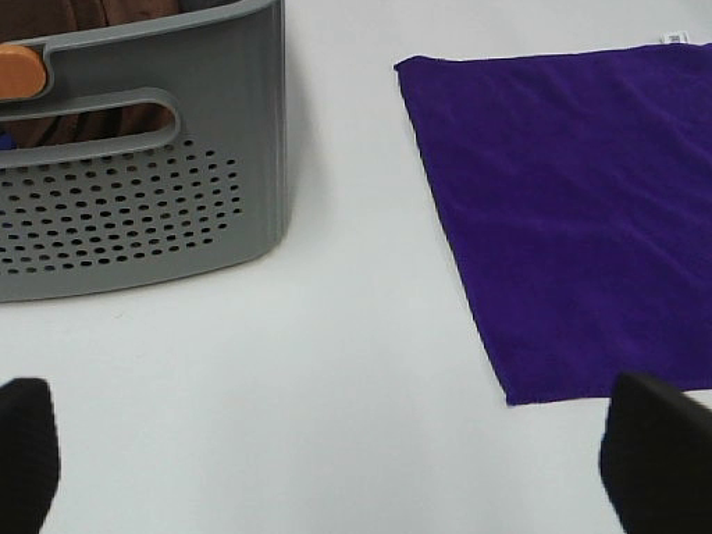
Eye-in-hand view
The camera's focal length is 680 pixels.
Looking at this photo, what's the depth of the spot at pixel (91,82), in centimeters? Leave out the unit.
30.2

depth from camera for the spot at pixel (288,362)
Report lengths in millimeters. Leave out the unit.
412

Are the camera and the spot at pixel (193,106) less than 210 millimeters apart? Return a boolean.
False

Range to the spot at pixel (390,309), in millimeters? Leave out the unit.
439

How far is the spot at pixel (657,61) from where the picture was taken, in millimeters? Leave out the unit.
611

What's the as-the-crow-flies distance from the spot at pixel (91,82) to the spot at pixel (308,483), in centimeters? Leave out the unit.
22.7

